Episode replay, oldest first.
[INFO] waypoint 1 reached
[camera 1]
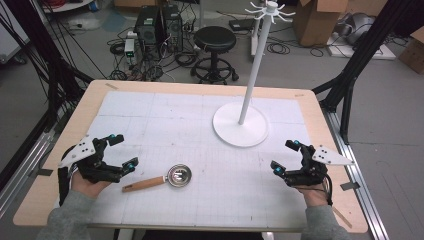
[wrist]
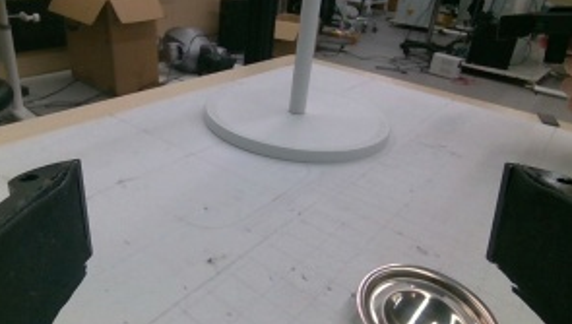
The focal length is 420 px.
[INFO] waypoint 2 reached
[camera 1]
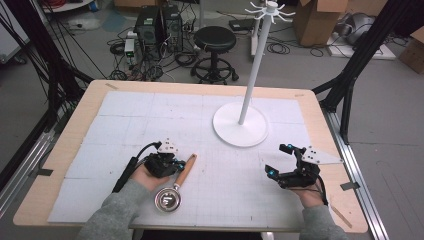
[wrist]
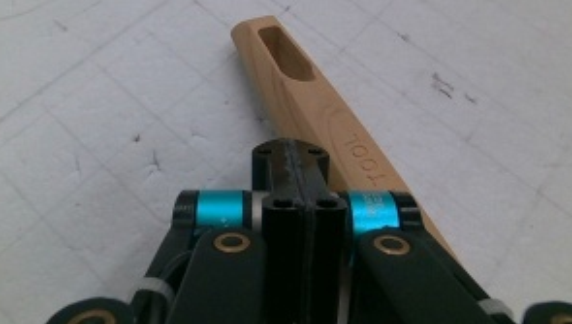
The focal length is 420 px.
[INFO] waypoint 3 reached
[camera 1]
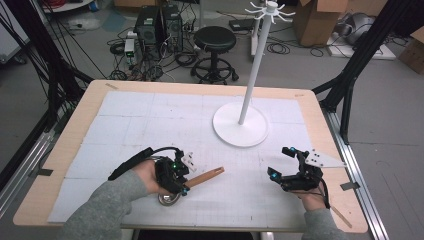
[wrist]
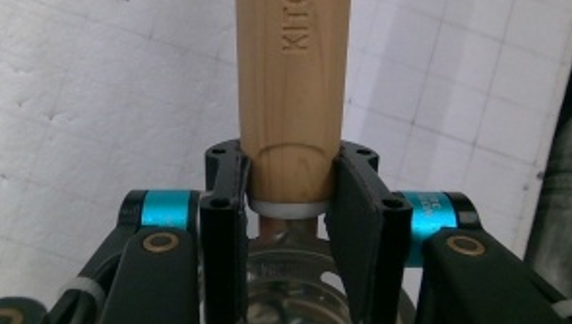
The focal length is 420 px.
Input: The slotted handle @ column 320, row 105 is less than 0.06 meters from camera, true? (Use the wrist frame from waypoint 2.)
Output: no
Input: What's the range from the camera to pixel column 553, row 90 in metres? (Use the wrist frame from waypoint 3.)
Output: about 0.16 meters
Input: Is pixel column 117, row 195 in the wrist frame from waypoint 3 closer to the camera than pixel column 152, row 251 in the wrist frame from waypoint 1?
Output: yes
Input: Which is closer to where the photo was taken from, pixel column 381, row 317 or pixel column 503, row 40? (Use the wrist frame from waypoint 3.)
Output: pixel column 381, row 317
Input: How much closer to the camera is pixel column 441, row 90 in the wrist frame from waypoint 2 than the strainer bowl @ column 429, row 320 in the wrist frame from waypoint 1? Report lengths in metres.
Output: 0.10 meters
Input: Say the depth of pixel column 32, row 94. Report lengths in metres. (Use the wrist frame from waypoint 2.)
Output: about 0.11 meters
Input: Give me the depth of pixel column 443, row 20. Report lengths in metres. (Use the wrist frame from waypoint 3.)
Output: about 0.16 meters
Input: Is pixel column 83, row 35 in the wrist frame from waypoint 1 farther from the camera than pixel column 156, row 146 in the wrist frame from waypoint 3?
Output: yes
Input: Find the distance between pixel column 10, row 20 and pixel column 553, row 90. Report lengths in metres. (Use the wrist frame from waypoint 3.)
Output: about 0.19 meters
